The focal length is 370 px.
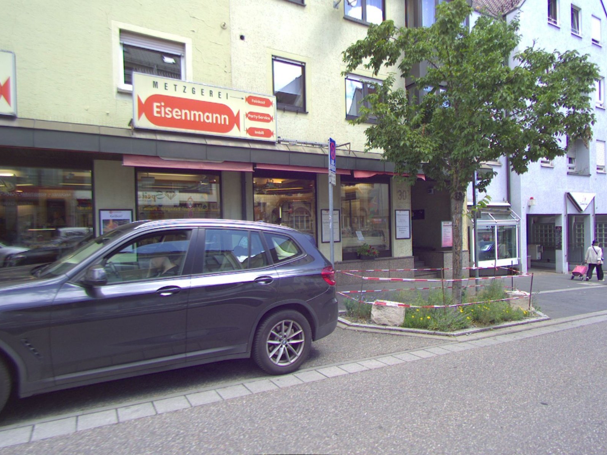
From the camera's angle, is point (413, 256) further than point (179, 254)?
Yes

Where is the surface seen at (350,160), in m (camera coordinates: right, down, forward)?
(1.18, -1.64, 9.51)

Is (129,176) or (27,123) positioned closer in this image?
(27,123)

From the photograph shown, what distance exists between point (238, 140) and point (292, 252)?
433 cm

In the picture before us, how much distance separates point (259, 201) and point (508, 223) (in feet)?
33.5

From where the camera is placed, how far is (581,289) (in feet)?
36.4

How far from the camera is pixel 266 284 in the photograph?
159 inches

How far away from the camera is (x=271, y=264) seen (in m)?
4.34

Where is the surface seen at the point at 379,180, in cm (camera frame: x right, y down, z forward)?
(233, -138, 1157)

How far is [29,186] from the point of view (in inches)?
454

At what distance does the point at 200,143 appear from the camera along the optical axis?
7.53 metres

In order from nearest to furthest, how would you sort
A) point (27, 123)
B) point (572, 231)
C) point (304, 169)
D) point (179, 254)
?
point (179, 254) → point (27, 123) → point (304, 169) → point (572, 231)

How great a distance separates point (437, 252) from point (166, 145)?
9.49m

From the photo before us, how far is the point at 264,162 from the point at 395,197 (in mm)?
5080

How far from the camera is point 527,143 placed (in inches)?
298

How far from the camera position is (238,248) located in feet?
16.8

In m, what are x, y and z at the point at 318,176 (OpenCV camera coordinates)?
(0.42, -1.36, 10.30)

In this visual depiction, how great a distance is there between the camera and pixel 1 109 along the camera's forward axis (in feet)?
19.6

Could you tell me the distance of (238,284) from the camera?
3.80 meters

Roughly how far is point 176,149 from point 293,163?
8.59ft

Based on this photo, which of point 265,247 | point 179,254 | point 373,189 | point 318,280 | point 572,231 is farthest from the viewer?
point 572,231

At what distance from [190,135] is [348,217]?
7.36m

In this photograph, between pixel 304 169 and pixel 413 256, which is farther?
pixel 413 256
